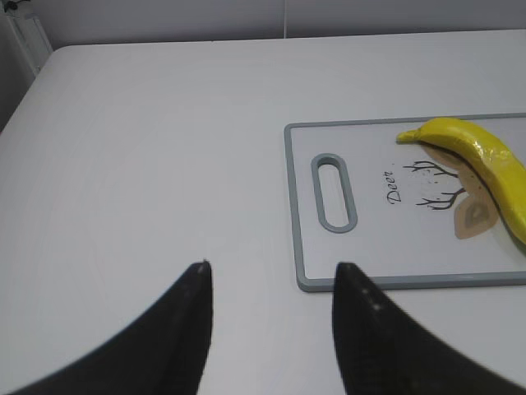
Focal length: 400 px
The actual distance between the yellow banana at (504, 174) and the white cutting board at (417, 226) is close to 104 mm.
